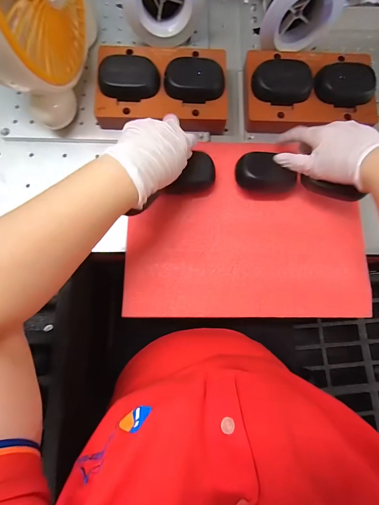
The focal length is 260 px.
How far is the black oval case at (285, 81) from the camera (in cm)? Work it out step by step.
Edge pixels: (251, 81), (313, 81)
Actual size ≈ 9.2 cm
Size in pixels = 313 - 251 = 62 px
Distance = focal length × actual size / size in pixels = 260 × 9.2 / 62 = 38.6 cm
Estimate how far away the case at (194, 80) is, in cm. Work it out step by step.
Edge pixels: (163, 80), (224, 80)
Actual size ≈ 8.8 cm
Size in pixels = 224 - 163 = 61 px
Distance = focal length × actual size / size in pixels = 260 × 8.8 / 61 = 37.5 cm
